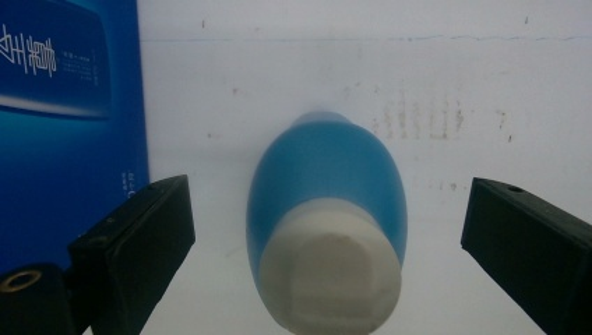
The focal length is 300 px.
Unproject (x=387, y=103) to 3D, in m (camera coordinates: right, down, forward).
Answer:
(0.075, -0.051, 0.243)

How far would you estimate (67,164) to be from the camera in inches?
6.77

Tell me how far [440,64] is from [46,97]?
0.26 metres

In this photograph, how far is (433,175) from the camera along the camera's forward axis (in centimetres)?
25.2

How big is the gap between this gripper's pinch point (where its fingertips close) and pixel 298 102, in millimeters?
145

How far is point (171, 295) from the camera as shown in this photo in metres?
0.28

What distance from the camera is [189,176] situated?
0.26 m

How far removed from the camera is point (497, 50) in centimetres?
23.3

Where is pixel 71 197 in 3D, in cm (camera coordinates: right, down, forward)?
(-13.0, 1.8, 17.5)

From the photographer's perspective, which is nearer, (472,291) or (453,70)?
(453,70)

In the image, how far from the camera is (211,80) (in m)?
0.24

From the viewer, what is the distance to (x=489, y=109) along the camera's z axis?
24.1cm

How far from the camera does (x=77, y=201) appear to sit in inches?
7.05

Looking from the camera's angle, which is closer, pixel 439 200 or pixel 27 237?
pixel 27 237

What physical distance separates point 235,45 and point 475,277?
285mm

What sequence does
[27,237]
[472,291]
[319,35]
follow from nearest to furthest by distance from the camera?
[27,237] < [319,35] < [472,291]

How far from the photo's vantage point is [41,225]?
0.512 feet

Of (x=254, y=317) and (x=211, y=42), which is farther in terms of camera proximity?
(x=254, y=317)

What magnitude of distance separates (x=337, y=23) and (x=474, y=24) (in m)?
0.10

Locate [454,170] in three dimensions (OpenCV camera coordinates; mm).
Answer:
(133, 3, 251)

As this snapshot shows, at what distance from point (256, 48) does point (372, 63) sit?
9.2 centimetres

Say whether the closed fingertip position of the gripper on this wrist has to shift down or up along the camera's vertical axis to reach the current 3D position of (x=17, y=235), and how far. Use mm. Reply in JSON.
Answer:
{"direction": "down", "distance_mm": 26}

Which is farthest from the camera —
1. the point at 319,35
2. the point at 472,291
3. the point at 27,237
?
the point at 472,291

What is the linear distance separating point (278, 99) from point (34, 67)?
0.496 ft

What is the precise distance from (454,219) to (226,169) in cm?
19.9

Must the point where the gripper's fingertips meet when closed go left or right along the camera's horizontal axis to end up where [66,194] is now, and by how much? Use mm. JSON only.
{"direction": "left", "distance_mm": 141}

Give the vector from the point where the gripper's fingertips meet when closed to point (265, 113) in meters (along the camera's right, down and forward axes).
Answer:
(-0.034, -0.050, 0.135)
